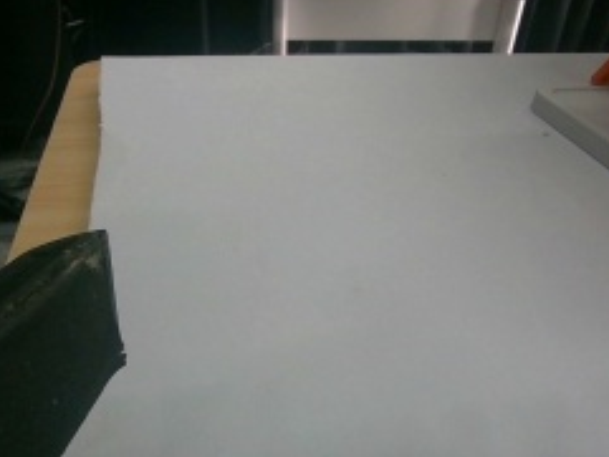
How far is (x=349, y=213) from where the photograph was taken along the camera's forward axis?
0.236m

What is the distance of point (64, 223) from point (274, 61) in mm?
197

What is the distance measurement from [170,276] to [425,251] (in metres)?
0.098

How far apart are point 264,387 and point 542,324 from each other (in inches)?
3.84

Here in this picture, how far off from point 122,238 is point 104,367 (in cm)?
13.5

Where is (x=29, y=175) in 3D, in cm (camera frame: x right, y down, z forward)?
(-70.2, -13.5, 142.4)

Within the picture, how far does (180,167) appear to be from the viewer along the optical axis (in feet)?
0.859

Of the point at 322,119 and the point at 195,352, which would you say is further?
the point at 322,119

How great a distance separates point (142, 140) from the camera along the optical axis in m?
0.282

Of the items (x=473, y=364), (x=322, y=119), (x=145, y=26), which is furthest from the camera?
(x=145, y=26)

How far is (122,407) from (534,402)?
0.118m

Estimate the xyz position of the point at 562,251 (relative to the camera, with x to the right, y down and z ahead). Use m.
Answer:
(0.106, 0.009, 0.220)

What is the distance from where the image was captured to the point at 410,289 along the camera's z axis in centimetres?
19.8

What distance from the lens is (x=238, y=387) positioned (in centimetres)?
16.0

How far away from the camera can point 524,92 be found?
0.365m

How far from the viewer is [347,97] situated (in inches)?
13.47

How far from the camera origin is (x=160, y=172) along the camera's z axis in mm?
257

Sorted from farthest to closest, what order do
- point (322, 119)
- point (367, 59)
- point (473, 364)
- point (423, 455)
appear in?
1. point (367, 59)
2. point (322, 119)
3. point (473, 364)
4. point (423, 455)

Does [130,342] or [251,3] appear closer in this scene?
[130,342]

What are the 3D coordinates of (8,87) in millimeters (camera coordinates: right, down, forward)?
(-721, -346, 1366)

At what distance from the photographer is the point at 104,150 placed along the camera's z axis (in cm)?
27.3

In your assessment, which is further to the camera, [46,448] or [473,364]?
[473,364]

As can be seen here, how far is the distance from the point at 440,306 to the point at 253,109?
0.582ft
